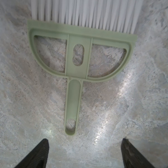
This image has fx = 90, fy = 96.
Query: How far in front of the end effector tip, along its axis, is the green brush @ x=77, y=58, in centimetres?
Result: 5.1
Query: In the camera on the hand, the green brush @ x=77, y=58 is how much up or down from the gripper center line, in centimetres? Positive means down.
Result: -7.0
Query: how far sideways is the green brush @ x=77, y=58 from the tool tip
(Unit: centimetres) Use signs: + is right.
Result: -0.4
